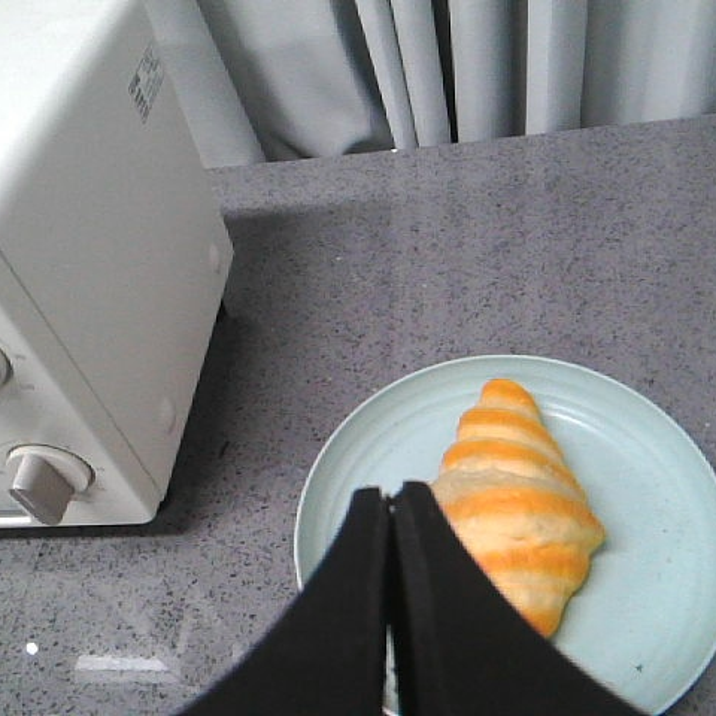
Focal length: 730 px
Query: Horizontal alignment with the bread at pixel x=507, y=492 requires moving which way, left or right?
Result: right
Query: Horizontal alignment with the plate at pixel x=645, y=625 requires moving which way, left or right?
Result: right
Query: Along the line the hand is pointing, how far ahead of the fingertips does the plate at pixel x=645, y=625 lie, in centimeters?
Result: roughly 15.7 cm
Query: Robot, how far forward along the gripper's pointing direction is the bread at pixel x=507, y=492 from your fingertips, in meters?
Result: roughly 0.176 m
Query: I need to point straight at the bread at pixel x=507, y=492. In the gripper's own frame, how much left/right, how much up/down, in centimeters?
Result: 5.0 cm right; 10.2 cm down
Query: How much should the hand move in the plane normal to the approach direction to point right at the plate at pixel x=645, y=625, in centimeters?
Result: 11.0 cm right; 15.8 cm down
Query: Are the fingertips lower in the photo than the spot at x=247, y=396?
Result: yes
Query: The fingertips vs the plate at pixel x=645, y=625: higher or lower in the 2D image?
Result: higher
